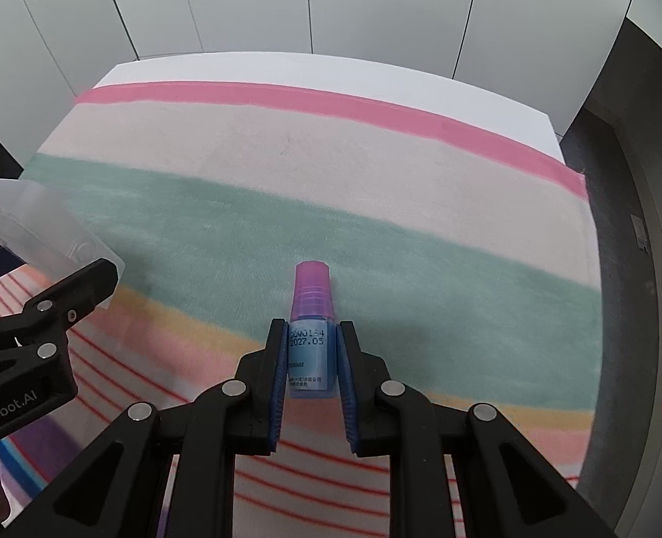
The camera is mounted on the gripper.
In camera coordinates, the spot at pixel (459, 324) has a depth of 15.1 cm.
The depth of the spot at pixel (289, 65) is 24.1 cm.
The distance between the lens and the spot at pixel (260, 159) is 19.2 cm.
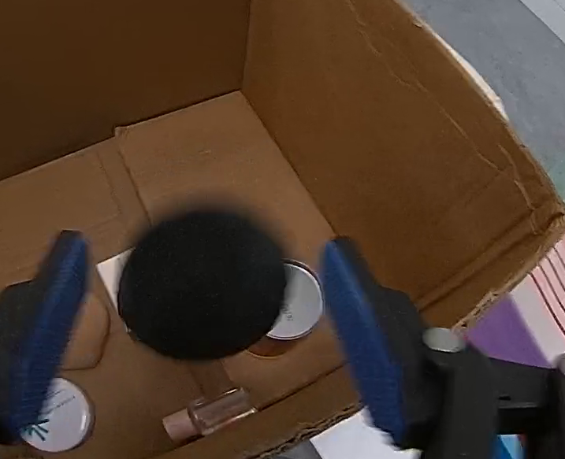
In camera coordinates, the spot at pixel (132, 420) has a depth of 31.5 cm.
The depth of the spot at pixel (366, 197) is 33.6 cm.
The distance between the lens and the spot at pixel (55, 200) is 37.4 cm.
